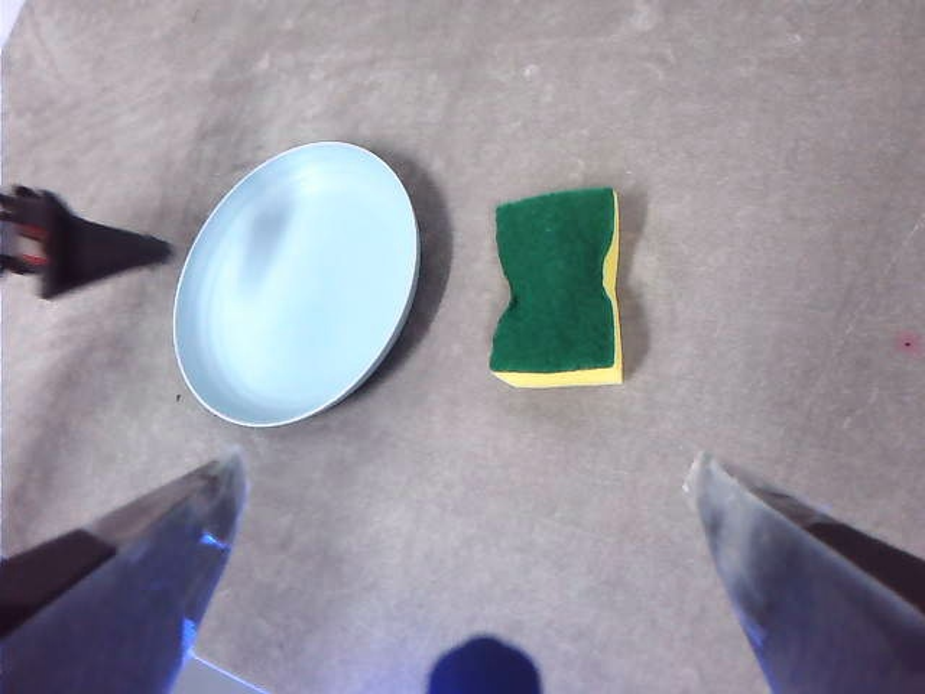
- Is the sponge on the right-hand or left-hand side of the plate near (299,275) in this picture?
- Right.
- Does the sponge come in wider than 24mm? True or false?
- True.
